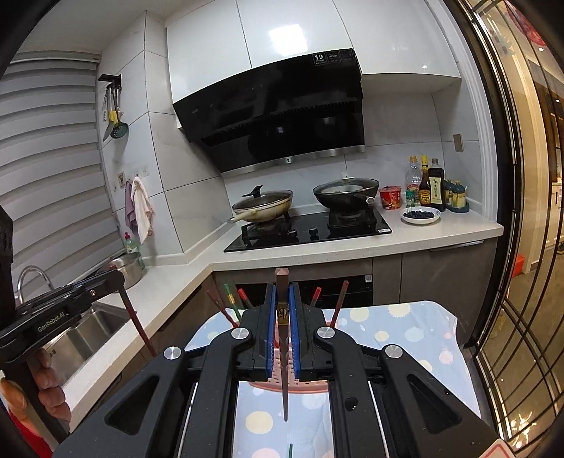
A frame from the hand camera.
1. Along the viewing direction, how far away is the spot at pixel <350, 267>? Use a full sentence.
The camera's distance to the spot at pixel <350, 267> comes out to 801 millimetres.
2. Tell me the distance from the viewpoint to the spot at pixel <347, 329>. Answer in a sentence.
In this image, the depth of the spot at pixel <347, 329> is roughly 482 millimetres.
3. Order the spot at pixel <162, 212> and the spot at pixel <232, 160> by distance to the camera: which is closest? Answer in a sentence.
For the spot at pixel <162, 212> versus the spot at pixel <232, 160>, closer to the camera is the spot at pixel <162, 212>.
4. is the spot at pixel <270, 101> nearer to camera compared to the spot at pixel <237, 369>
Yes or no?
No.
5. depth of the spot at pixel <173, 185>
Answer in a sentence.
The range from the camera to the spot at pixel <173, 185> is 928 millimetres.
